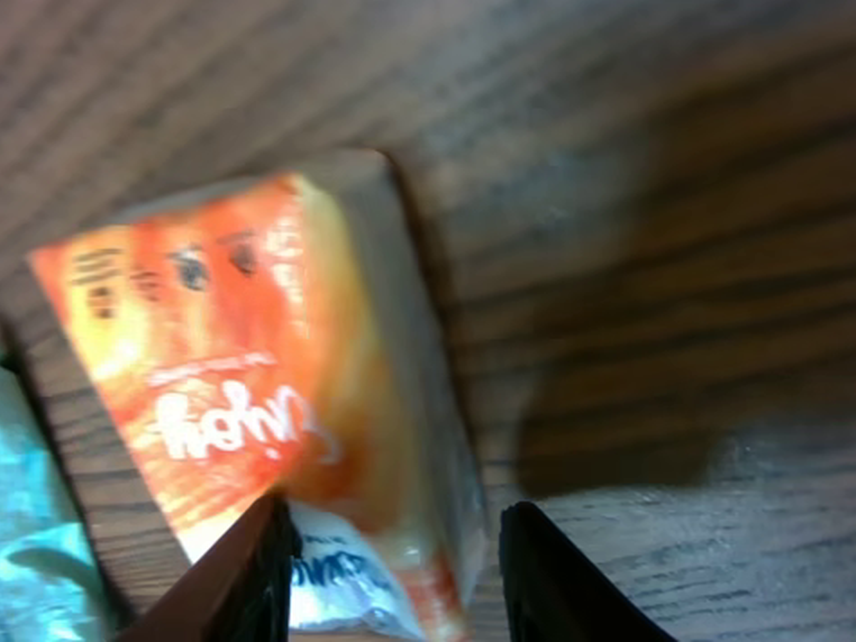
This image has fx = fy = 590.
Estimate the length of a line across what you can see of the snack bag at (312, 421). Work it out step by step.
Physical size: about 5.1 cm
Edge pixels: (143, 474), (448, 380)
Size in pixels = sqrt((448 - 143)^2 + (474 - 380)^2) = 319 px
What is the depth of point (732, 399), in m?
0.085
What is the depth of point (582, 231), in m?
0.084
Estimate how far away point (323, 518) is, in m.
0.085
